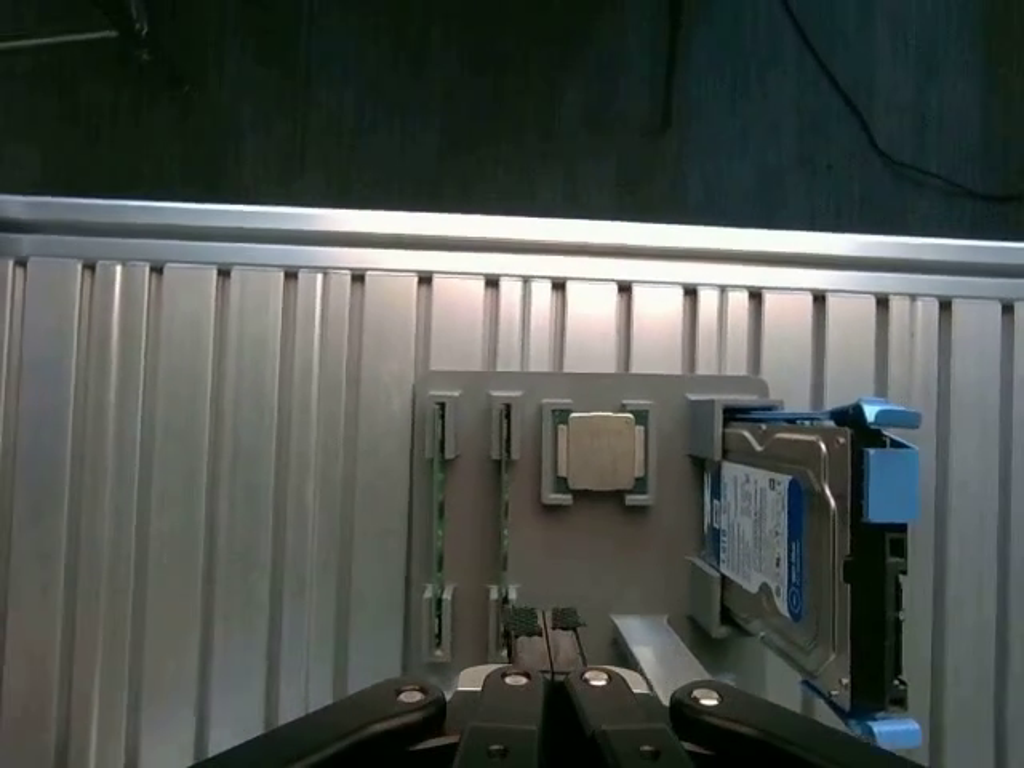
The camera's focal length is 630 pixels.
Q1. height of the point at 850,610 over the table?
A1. 0.156 m

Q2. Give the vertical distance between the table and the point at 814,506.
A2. 0.135 m

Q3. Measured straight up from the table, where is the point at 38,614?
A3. 0.000 m

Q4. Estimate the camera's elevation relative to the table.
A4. 0.375 m

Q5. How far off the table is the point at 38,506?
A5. 0.000 m

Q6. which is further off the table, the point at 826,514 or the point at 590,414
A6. the point at 826,514

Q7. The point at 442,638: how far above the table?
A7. 0.023 m

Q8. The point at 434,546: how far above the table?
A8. 0.023 m

